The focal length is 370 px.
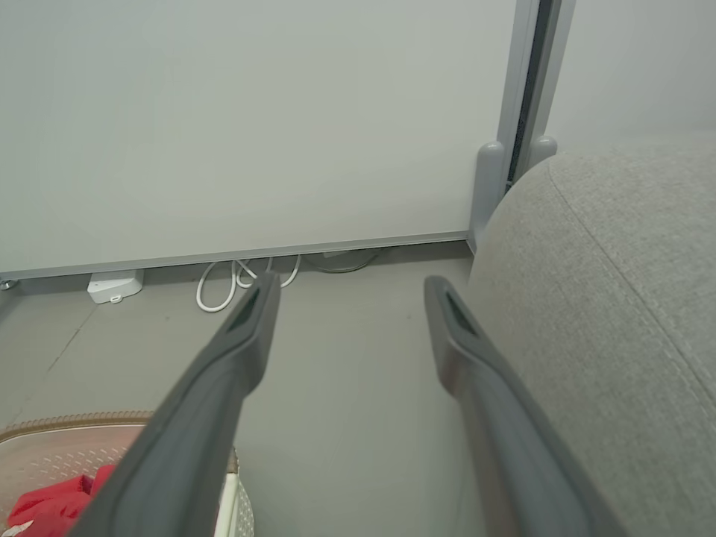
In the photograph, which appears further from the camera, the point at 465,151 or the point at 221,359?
the point at 465,151

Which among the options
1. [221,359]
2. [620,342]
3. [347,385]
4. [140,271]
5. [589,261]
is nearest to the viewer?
[221,359]

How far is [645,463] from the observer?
142 millimetres

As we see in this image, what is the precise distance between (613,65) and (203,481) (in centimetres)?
63.0

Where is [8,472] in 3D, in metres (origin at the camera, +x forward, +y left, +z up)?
(0.345, 0.353, -0.206)

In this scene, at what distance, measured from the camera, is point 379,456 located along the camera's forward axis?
1.472ft

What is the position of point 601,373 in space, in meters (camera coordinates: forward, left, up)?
(0.174, -0.118, -0.051)

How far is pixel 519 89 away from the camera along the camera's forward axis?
0.49 m

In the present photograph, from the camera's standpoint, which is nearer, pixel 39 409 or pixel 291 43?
pixel 291 43

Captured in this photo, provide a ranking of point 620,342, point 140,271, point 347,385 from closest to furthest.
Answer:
point 620,342
point 347,385
point 140,271

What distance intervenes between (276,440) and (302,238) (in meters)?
0.32

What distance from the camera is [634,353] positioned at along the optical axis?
163 millimetres

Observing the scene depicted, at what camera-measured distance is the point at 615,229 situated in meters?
0.21

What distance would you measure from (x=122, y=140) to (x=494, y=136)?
0.54 meters

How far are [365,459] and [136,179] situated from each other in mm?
526

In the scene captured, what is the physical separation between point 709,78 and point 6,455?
0.96 m

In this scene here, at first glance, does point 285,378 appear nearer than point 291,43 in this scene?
No

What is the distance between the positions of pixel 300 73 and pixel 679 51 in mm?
500

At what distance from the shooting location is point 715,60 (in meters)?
0.46

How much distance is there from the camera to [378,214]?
615 millimetres

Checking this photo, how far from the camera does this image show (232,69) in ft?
1.51

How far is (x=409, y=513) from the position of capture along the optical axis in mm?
401

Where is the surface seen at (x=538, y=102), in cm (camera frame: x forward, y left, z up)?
(50.5, -25.2, 23.3)
